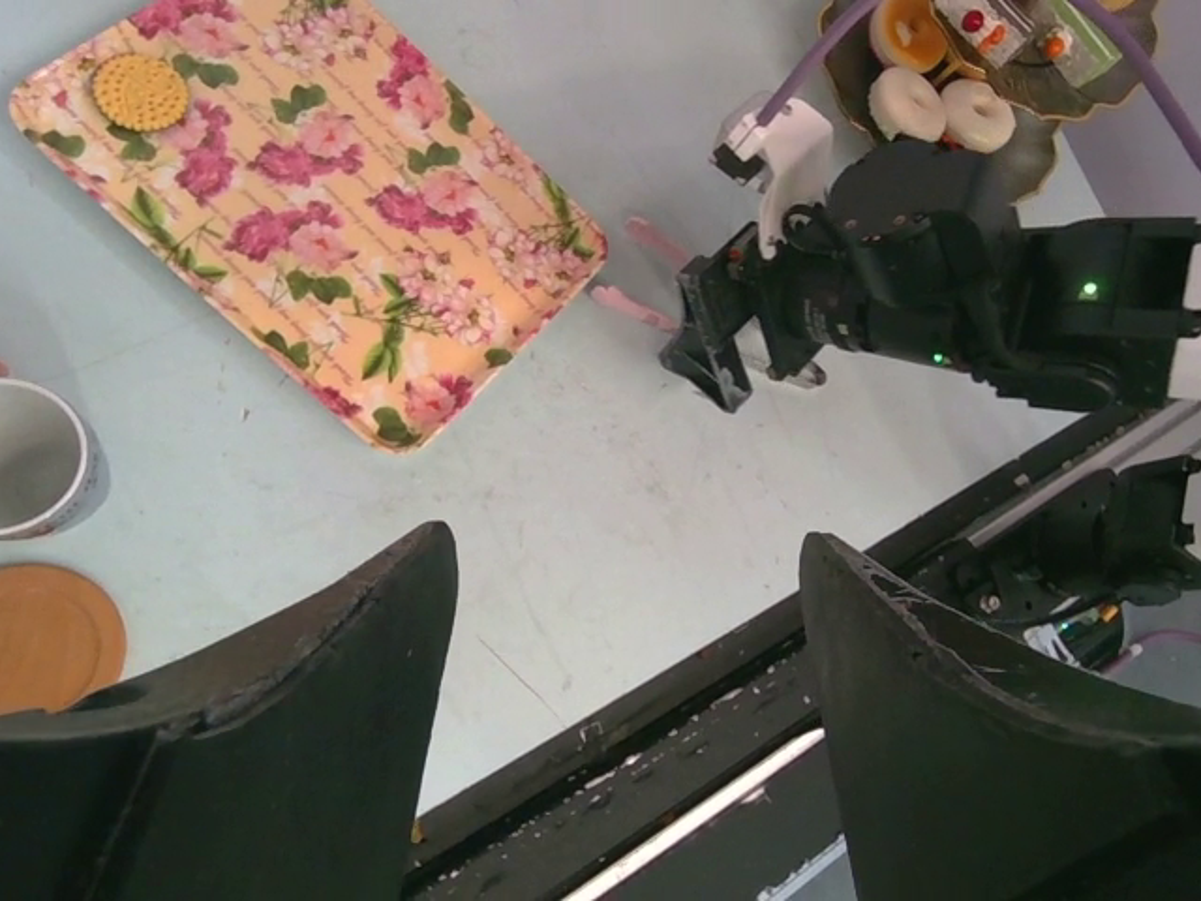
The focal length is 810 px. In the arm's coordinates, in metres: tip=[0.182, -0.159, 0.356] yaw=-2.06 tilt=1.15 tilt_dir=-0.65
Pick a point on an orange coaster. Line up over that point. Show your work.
Orange coaster: pixel (15, 646)
Where the gripper would land: (422, 618)
Error right in the picture ≈ -0.196 m
Error up in the picture ≈ -0.015 m
Picture right, in the arm's axes = (cos(yaw), sin(yaw)) = (cos(-2.06), sin(-2.06)) = (-0.470, -0.883)
Picture up, in the arm's axes = (-sin(yaw), cos(yaw)) = (0.883, -0.470)
Move = error right × picture right + error up × picture up = -0.196 × (-0.470, -0.883) + (-0.015) × (0.883, -0.470) = (0.079, 0.180) m
Target = tip + move = (0.182, -0.159) + (0.079, 0.180) = (0.261, 0.021) m
Distance to move = √(0.079² + 0.180²) = 0.197 m
Lined up before the move (within 0.02 m)? 0.197 ≥ 0.02, so no
